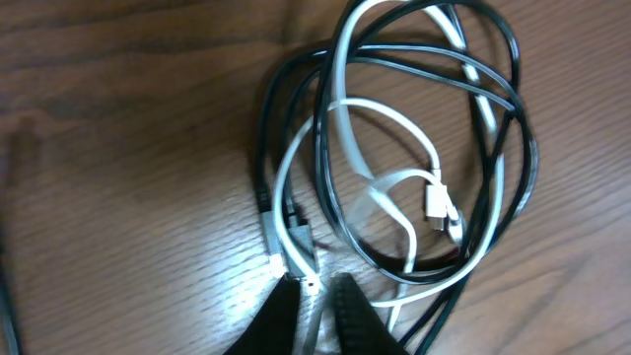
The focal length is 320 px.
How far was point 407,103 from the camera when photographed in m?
0.161

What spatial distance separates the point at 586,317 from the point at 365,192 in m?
0.189

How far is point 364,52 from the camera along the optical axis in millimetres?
150

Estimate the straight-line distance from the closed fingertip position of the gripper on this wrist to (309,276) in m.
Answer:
0.057

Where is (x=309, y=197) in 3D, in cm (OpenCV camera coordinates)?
(-0.4, 1.0, 15.6)

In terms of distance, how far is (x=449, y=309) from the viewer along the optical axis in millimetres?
182

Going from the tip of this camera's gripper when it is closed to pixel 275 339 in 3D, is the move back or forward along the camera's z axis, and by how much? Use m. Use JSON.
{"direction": "back", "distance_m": 0.036}

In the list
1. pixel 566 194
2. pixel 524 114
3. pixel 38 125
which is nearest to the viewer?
pixel 38 125

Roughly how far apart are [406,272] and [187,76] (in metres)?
0.145

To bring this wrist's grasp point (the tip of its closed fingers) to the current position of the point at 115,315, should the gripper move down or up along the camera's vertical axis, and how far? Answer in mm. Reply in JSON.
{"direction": "down", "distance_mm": 28}

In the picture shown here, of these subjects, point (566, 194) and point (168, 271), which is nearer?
point (168, 271)

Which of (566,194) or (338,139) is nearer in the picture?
(338,139)

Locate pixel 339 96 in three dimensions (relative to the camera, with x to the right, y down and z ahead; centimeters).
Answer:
(1.0, -3.7, 14.6)

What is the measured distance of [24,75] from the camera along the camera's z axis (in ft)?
0.398

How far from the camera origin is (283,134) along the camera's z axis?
0.481 ft

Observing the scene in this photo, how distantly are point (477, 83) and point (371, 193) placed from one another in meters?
0.080

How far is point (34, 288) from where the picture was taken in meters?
0.134

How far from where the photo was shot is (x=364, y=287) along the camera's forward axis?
17.1 cm

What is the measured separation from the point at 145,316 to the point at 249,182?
7.8 centimetres

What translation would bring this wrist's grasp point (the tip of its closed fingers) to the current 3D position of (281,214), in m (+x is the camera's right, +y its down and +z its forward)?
(-0.015, -0.017, 0.049)

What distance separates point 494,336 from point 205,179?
19.7cm

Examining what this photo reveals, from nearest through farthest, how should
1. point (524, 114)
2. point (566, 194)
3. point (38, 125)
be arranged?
point (38, 125)
point (524, 114)
point (566, 194)

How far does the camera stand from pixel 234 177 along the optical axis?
14.6 centimetres

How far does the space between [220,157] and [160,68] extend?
0.143 feet

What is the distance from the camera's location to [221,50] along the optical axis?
13.7cm

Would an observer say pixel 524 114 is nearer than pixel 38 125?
No

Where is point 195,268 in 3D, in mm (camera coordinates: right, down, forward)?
(-57, 42, 148)
